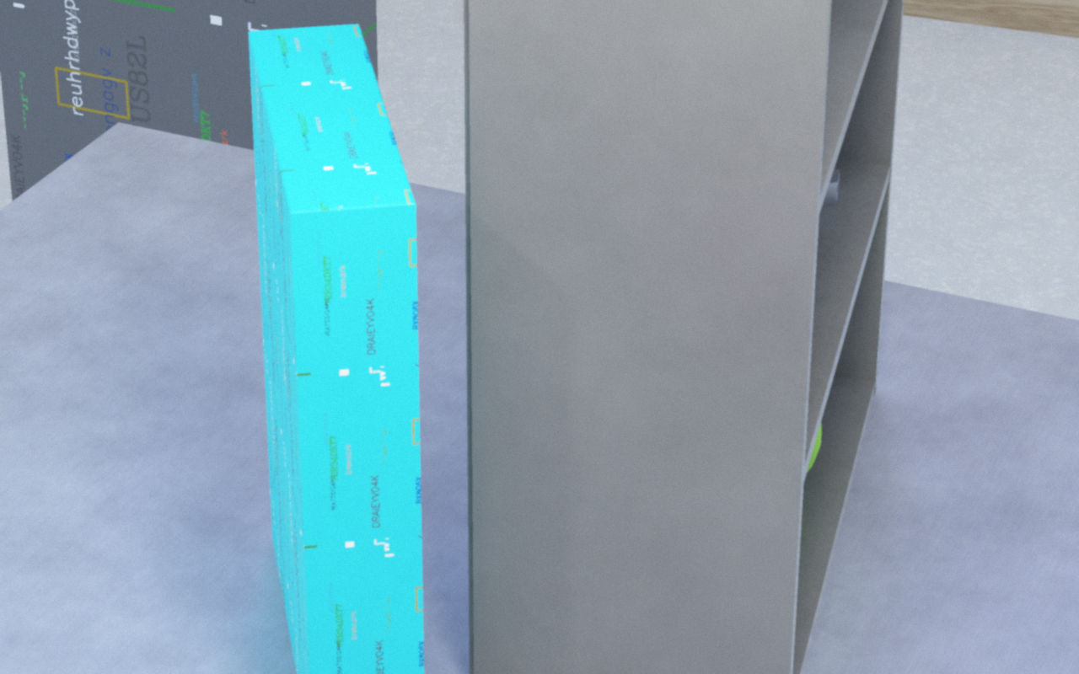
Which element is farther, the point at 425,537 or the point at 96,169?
the point at 96,169

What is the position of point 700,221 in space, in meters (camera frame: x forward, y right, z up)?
(1.292, 0.071, 0.051)

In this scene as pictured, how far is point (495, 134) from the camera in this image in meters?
1.294

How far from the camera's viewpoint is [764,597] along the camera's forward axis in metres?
1.380

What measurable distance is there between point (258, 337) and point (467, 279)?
446 mm

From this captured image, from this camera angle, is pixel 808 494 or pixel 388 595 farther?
pixel 808 494

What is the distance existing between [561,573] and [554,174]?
211 millimetres

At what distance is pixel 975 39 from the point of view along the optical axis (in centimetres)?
431.9

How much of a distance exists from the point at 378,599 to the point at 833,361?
0.257 meters

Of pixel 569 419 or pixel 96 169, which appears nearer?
pixel 569 419

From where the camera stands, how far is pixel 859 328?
168.7 centimetres

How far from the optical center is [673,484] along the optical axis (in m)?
1.361

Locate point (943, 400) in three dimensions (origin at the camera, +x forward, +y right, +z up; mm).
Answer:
(1702, 234, -37)

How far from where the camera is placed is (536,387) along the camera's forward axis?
4.437 feet

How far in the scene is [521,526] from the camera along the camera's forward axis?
139.2 centimetres

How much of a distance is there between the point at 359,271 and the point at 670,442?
0.175m

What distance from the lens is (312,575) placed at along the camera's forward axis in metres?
1.349

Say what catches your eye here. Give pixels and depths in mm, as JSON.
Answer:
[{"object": "box", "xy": [338, 353], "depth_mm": 1294}]
